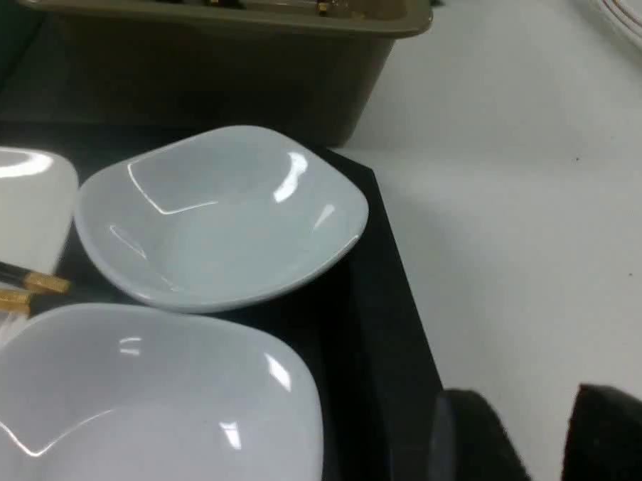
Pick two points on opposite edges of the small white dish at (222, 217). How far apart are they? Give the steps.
Actual span ~ 12.5 cm
Edges: (96, 265), (344, 177)
Span in pixels = sqrt((344 - 96)**2 + (265 - 177)**2) = 263 px
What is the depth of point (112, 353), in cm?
26.5
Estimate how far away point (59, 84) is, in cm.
43.6
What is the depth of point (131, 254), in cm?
30.3
